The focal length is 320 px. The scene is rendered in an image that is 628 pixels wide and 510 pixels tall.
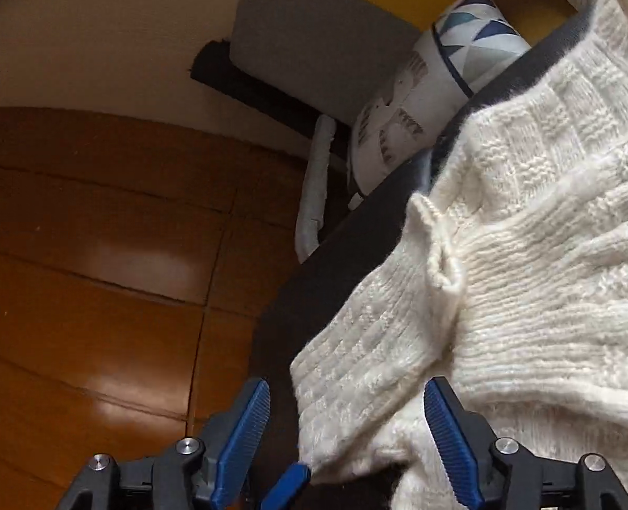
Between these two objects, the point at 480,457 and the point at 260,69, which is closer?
the point at 480,457

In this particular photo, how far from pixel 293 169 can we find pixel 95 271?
36.94 inches

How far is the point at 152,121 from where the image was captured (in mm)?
1276

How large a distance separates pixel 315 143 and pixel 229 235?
0.532 m

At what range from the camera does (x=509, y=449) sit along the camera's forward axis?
5.8 cm

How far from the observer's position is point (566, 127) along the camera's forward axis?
11.1cm

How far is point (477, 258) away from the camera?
5.71 inches

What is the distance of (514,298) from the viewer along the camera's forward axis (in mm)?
118

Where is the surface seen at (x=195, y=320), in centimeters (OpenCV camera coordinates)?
(-41.2, 21.4, 103.8)

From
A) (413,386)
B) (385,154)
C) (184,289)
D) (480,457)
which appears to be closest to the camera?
(480,457)

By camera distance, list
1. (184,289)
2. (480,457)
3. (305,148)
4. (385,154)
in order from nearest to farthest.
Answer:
(480,457)
(385,154)
(184,289)
(305,148)

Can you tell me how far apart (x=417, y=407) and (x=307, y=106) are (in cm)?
94.1

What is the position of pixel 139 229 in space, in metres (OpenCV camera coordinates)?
(-0.656, -0.111, 1.084)

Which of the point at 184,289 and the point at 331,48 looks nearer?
the point at 331,48

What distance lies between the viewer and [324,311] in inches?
17.36

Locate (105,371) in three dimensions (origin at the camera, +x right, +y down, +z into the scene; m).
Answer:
(-0.706, 0.355, 0.852)

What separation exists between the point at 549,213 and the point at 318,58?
2.567ft

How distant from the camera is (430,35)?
47.2 centimetres

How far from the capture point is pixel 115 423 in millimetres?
793

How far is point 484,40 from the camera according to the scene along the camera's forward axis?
0.357m

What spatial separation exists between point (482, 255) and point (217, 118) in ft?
4.524

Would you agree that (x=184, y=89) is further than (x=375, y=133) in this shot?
Yes

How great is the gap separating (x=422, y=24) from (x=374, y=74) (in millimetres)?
188
